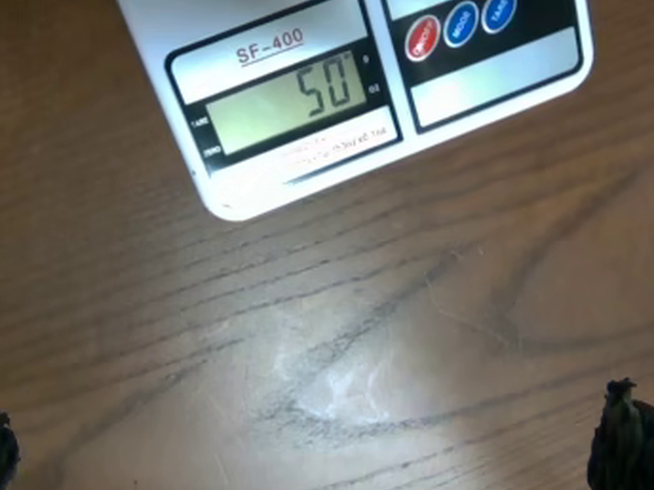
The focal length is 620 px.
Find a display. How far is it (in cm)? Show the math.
Location: (305, 95)
Edge pixels: (215, 128), (358, 76)
Size in the image = sqrt((358 - 215)^2 + (128 - 76)^2) = 152 px
True size: about 5.1 cm
Depth = focal length * true size / size in the image = 620 * 5.1 / 152 = 20.8 cm
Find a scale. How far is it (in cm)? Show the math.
Location: (350, 44)
Edge pixels: (143, 59), (589, 32)
Size in the image = sqrt((589 - 143)^2 + (59 - 32)^2) = 447 px
True size: about 15.5 cm
Depth = focal length * true size / size in the image = 620 * 15.5 / 447 = 21.5 cm
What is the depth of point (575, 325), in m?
0.27
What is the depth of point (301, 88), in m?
0.21
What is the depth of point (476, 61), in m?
0.22
